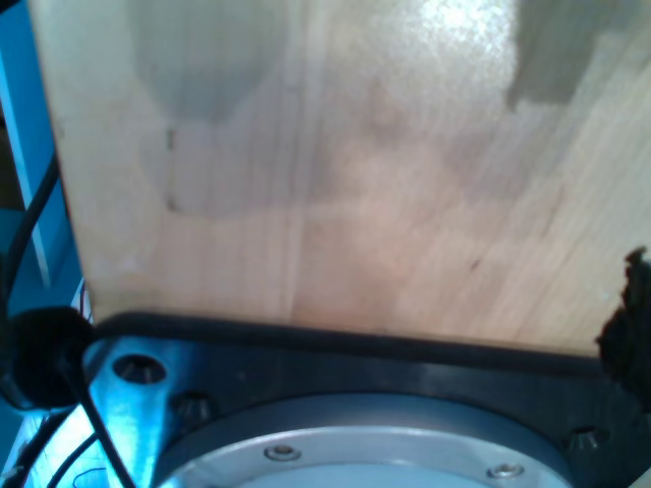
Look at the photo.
I want to know how far the metal base plate at [387, 447] is from the camera.
a. 14.2 cm
b. 29.1 cm
c. 59.3 cm
-> a
What's the range from the camera to pixel [232, 379]?
a. 8.9 cm
b. 14.2 cm
-> b
Estimate the distance between the camera and pixel [276, 291].
a. 25.6 cm
b. 6.7 cm
c. 13.1 cm
-> c
